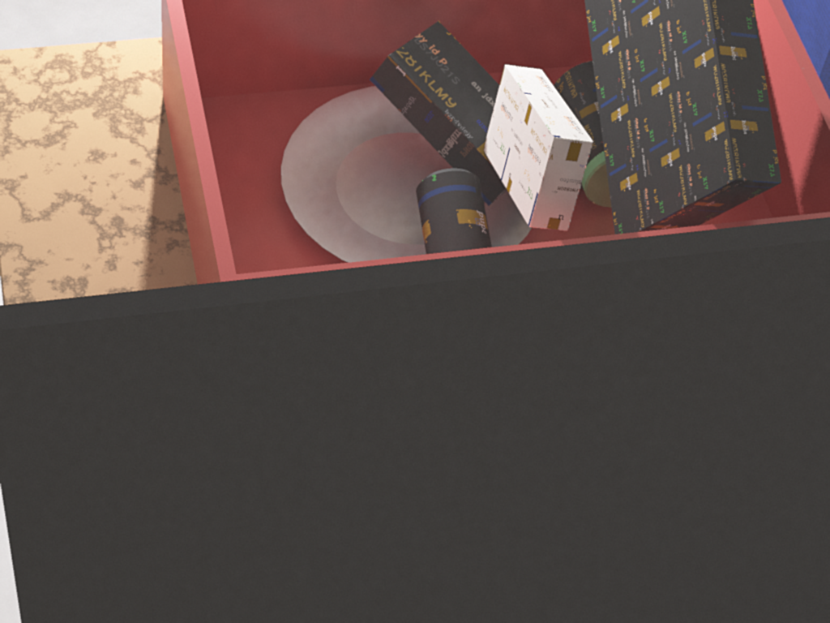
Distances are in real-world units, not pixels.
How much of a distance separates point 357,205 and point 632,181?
278 millimetres

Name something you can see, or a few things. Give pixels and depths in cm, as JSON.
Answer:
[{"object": "box", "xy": [445, 100], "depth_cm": 178.5}]

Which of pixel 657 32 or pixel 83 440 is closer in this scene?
pixel 83 440

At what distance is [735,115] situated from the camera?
5.283 feet

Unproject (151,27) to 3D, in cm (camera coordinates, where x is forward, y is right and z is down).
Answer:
(321.9, -46.0, -49.5)

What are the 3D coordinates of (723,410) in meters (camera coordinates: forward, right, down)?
(1.434, 0.240, 0.077)

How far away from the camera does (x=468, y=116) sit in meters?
1.789

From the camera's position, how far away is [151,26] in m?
3.221

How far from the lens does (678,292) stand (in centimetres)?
129.6

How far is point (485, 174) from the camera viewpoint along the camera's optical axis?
1.783 meters

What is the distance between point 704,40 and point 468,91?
0.267 metres

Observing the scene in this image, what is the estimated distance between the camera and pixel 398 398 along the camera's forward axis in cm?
132.5

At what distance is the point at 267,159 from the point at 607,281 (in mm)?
667

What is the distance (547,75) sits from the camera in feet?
6.468

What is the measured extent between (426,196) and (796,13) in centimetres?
171.3

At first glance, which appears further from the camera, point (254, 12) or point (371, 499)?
point (254, 12)

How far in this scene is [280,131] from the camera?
1.884 metres
